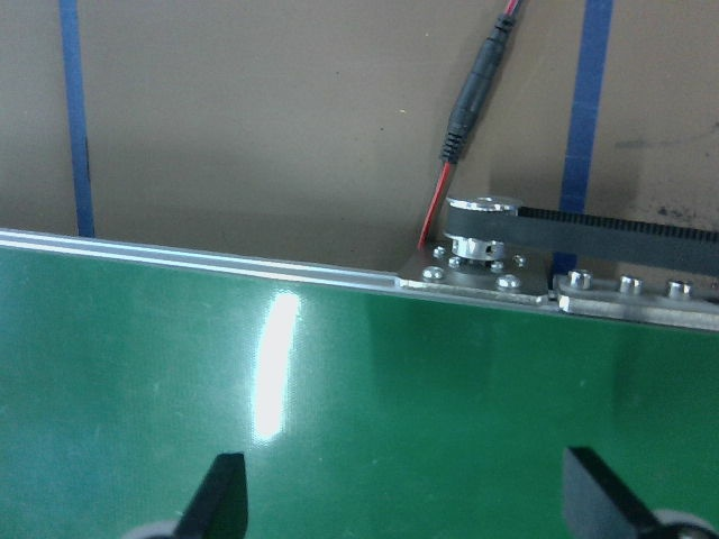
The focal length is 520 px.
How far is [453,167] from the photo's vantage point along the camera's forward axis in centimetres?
22.5

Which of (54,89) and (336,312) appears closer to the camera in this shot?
(336,312)

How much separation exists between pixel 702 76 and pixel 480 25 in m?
0.09

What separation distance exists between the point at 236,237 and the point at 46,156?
4.56 inches

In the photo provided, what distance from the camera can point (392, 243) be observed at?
24.0 centimetres

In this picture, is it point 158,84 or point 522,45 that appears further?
point 158,84

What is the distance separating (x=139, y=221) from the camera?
0.889 feet

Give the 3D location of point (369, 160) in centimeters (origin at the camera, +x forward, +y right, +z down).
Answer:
(23.4, 0.1, -4.8)

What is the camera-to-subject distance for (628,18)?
19.8cm

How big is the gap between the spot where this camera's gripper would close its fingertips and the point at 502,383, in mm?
41

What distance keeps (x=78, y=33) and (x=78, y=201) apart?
3.32 inches

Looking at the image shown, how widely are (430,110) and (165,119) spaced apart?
0.426 feet

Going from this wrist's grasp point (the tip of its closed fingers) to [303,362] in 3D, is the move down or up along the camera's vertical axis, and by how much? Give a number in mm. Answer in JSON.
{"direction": "up", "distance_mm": 26}

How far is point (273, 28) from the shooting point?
231 mm

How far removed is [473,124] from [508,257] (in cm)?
5.7

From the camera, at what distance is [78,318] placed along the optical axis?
20.7cm

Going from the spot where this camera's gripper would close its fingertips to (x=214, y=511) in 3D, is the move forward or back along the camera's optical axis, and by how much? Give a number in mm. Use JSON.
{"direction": "back", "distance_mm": 46}

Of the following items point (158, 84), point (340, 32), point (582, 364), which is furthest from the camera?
point (158, 84)

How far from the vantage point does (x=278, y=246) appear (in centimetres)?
25.5

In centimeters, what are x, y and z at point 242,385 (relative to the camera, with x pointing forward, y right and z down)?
(19.4, -4.7, 4.5)

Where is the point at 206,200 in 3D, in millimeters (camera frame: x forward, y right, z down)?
(258, -80, -33)

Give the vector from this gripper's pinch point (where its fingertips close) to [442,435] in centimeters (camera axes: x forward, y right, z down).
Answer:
(1.9, 1.5, -0.2)

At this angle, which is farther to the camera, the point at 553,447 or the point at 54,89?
the point at 54,89

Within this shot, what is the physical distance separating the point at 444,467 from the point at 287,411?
60mm

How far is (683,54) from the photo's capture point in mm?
196

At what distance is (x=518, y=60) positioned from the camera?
0.689ft

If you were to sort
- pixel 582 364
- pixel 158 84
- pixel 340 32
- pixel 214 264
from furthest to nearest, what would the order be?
pixel 158 84 > pixel 340 32 > pixel 214 264 > pixel 582 364
